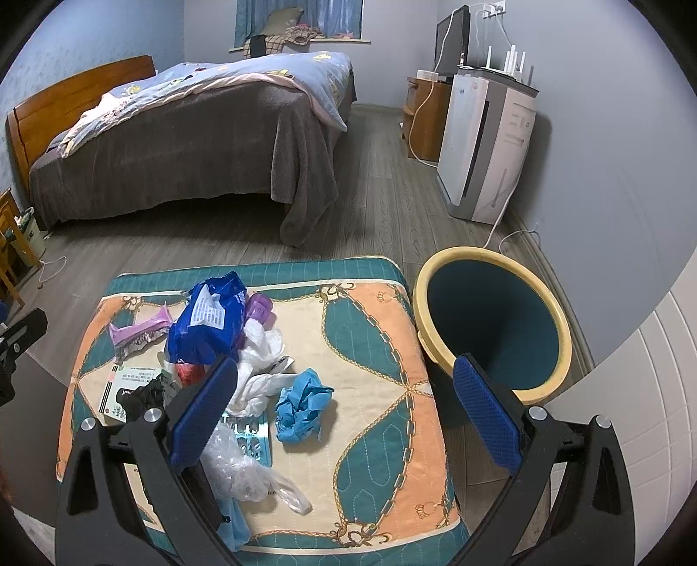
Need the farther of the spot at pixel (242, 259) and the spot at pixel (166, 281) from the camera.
The spot at pixel (242, 259).
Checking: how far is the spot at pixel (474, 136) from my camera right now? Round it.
Around 75 centimeters.
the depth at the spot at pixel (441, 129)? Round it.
Around 127 centimeters.
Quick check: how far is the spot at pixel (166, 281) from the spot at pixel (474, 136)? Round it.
Around 97 centimeters.
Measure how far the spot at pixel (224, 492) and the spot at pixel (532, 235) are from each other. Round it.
Around 109 centimeters.
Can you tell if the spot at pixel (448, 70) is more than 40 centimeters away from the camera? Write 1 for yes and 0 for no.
1
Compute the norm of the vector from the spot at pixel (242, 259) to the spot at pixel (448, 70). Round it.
Around 135 centimeters.
